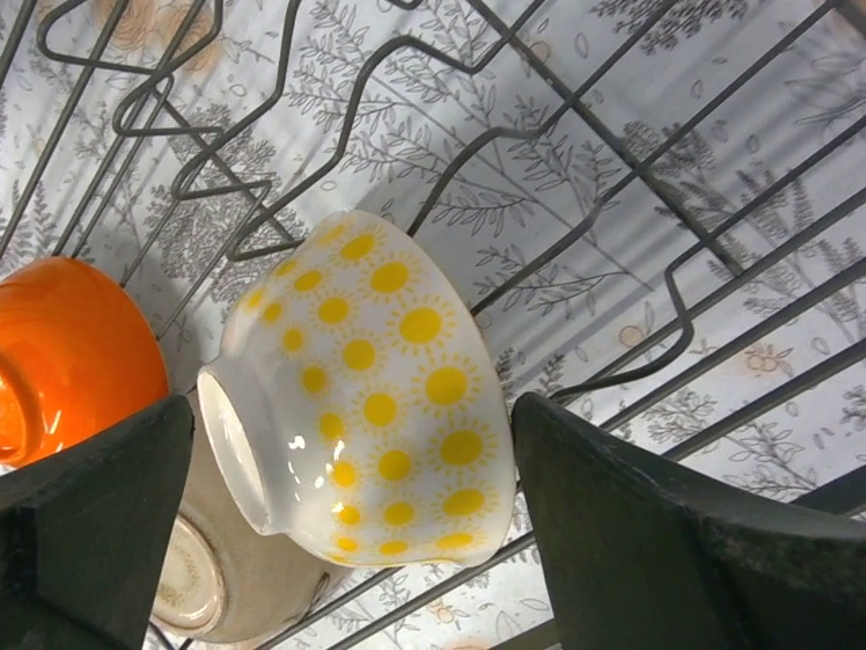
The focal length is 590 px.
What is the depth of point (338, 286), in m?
0.14
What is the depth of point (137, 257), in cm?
28.8
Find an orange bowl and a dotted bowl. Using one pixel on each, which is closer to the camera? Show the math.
Orange bowl: pixel (45, 359), depth ≈ 25.3 cm
Dotted bowl: pixel (383, 379), depth ≈ 13.6 cm
Depths: 13.6 < 25.3
Closer: dotted bowl
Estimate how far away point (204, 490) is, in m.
0.21
